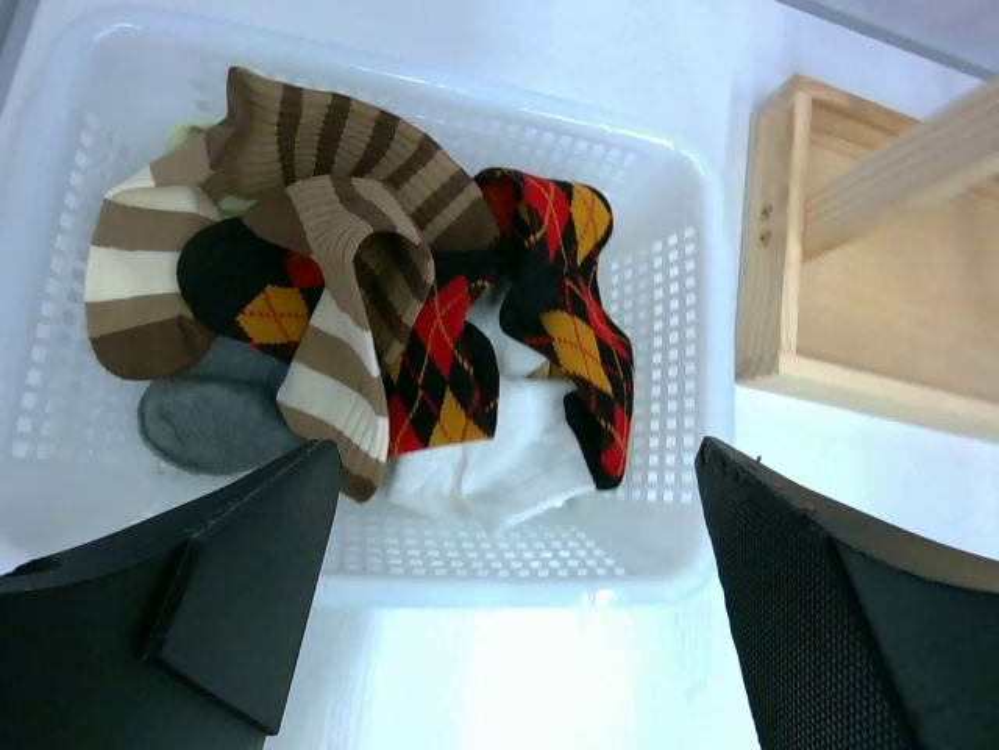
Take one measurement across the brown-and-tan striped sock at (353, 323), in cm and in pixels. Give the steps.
Actual span: about 15.5 cm
Opposite edges: (325, 177), (383, 477)
Apparent span = sqrt((383 - 325)^2 + (477 - 177)^2) = 306 px
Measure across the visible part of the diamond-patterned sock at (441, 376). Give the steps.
Actual span: about 10.3 cm
Opposite edges: (438, 446), (447, 253)
Apparent span = sqrt((447 - 438)^2 + (446 - 253)^2) = 193 px
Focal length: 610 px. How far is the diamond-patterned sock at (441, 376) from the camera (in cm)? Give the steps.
Distance from the camera = focal length * actual span / apparent span = 610 * 10.3 / 193 = 32.6 cm
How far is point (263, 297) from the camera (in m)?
0.312
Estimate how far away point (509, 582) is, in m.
0.288
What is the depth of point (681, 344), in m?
0.356
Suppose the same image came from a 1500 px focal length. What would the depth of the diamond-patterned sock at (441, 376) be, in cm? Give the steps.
Distance from the camera = focal length * actual span / apparent span = 1500 * 10.3 / 193 = 80.1 cm
